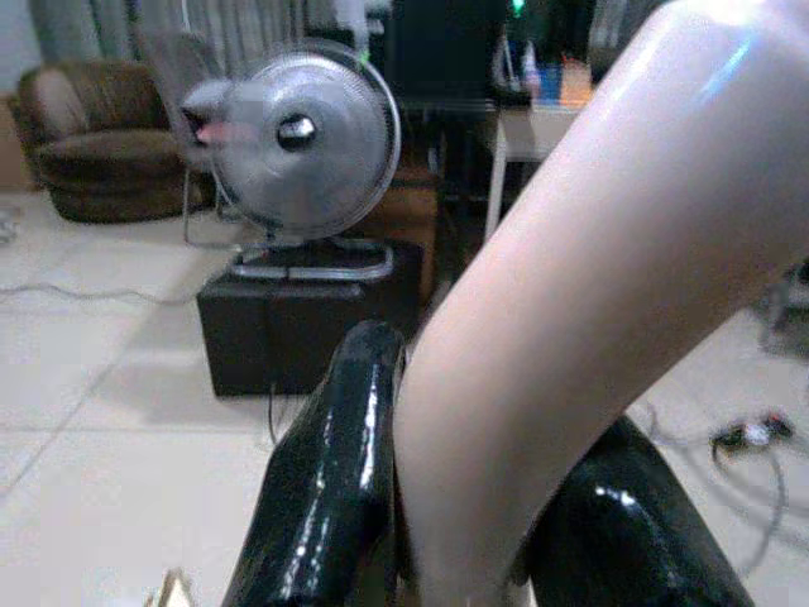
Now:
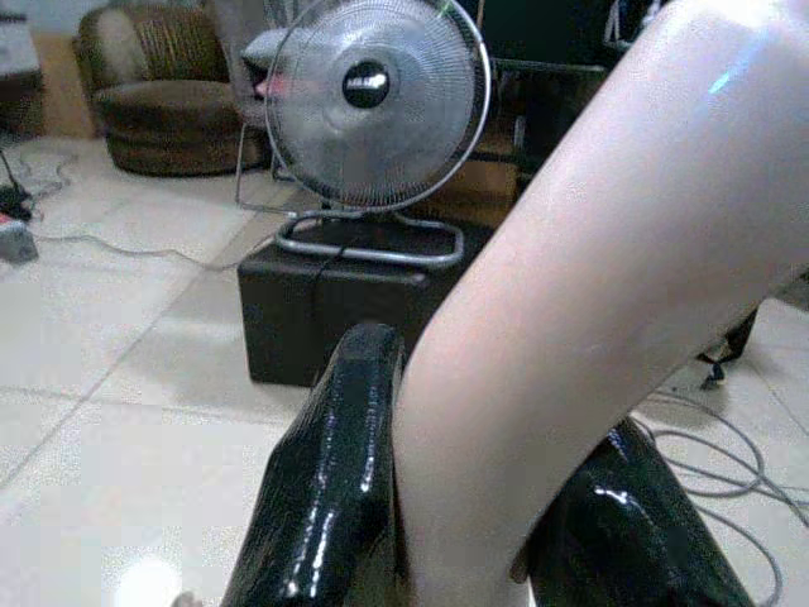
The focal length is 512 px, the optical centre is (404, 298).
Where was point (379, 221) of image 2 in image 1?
[319, 246]
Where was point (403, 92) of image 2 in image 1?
[329, 136]
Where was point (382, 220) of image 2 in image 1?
[321, 244]
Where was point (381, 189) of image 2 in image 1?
[319, 217]
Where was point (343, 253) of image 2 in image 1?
[289, 276]
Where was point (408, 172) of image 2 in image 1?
[340, 202]
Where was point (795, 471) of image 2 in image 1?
[682, 421]
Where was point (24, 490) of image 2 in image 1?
[11, 513]
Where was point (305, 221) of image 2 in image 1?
[252, 251]
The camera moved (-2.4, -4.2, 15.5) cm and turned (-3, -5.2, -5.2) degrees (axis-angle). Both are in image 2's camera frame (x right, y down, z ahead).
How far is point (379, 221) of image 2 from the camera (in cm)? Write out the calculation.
Same point in image 1: (319, 246)
Lens distortion: small
Corrected for the turn = (319, 246) rotated by (3, 5.2, 5.2) degrees = (372, 214)
Disparity in x = 372 − 379 = -7 px, too small to triangulate
Estimated depth ≈ 111.1 cm
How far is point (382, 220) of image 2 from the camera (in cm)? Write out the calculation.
Same point in image 1: (321, 244)
Lens distortion: small
Corrected for the turn = (321, 244) rotated by (3, 5.2, 5.2) degrees = (374, 212)
Disparity in x = 374 − 382 = -8 px, too small to triangulate
Estimated depth ≈ 111.8 cm
